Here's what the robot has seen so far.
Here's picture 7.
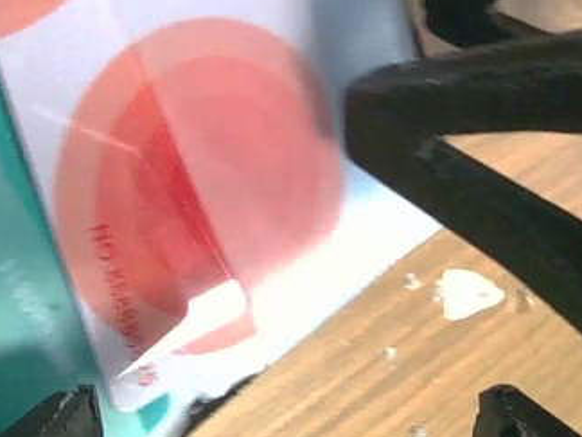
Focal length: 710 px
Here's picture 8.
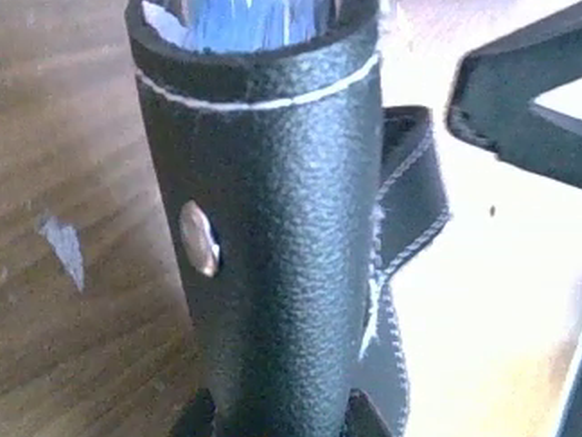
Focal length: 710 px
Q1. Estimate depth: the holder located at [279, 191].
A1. approx. 2.2 in

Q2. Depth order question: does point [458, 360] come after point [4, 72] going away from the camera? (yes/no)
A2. yes

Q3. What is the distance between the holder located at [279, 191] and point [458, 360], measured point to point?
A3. approx. 9.2 in

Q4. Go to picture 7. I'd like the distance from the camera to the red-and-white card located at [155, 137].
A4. approx. 4.2 in

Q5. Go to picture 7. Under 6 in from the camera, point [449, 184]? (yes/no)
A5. yes

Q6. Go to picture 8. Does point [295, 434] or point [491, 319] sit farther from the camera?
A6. point [491, 319]

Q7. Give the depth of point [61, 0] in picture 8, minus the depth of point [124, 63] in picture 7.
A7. 1.2 in

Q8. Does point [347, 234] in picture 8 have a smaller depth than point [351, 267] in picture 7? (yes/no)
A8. yes

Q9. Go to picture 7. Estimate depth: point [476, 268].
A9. approx. 7.4 in

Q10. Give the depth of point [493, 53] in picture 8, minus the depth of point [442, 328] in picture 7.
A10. -2.7 in

